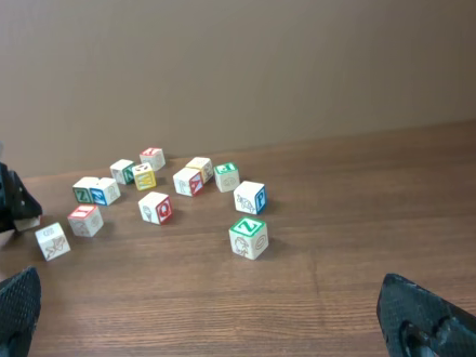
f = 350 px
If a robot correctly reported which side of the pale cube at pixel <154, 205> the plain engraved cube at pixel <248, 230> is on, what did it report, right or left? right
Suppose the picture is spun 180°: on which side of the plain engraved cube at pixel <248, 230> does the pale cube at pixel <154, 205> land, right or left? right
